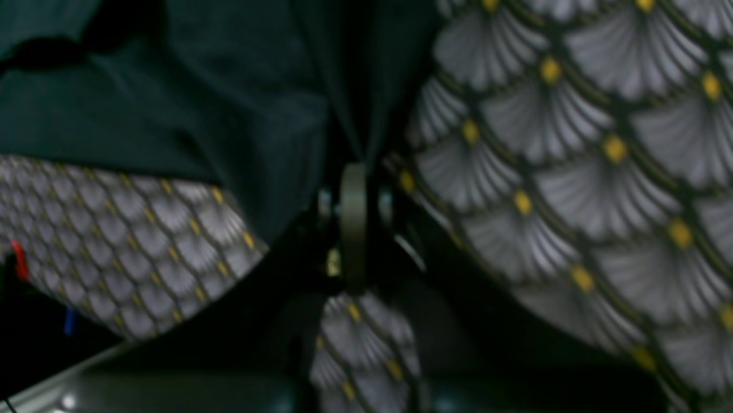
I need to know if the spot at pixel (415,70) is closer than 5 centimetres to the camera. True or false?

false

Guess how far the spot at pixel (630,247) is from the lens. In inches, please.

About 3.5 inches from the camera.

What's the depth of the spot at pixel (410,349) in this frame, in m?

The depth is 0.123 metres.

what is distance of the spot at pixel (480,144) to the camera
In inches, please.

4.0 inches from the camera.

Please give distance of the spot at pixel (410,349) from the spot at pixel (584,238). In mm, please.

Somewhere around 73 millimetres.

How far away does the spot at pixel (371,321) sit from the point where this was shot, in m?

0.128 metres.

